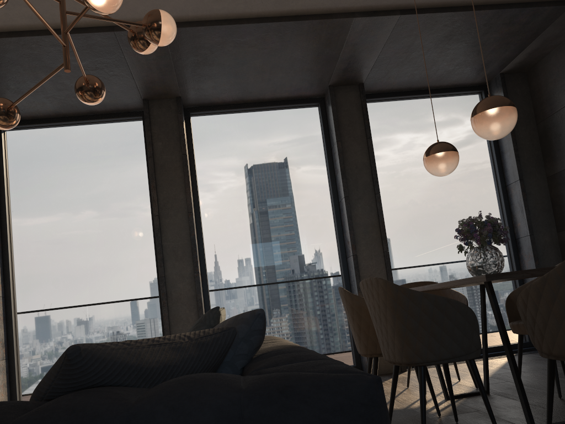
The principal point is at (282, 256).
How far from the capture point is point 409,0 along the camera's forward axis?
12.8 ft

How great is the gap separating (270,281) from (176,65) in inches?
88.6

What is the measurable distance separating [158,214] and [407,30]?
9.28ft

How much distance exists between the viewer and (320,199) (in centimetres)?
525

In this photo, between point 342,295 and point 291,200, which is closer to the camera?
point 342,295

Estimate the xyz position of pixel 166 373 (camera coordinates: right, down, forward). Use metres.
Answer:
(-0.28, 0.28, 1.18)

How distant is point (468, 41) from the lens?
456 centimetres

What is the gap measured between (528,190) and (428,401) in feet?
9.93

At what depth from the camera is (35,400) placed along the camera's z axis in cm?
110

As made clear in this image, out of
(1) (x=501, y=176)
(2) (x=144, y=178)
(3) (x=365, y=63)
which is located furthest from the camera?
(1) (x=501, y=176)

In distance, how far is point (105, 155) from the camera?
5088 mm

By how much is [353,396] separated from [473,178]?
5.09 meters

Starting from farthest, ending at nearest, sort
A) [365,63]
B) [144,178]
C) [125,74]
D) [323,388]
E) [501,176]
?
[501,176] > [144,178] > [365,63] > [125,74] > [323,388]

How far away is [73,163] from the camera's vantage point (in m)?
5.05

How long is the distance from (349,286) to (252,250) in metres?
1.08

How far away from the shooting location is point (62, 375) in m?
1.03

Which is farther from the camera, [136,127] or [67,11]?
[136,127]

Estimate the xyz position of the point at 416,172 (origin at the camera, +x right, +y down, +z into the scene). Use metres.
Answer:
(1.49, -0.93, 5.40)

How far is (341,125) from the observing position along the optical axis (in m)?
5.10

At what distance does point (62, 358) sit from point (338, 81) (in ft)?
15.1

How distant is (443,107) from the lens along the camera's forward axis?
5.53m

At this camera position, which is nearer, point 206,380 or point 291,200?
point 206,380

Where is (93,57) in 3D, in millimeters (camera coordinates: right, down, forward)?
(-1573, -1660, 4056)
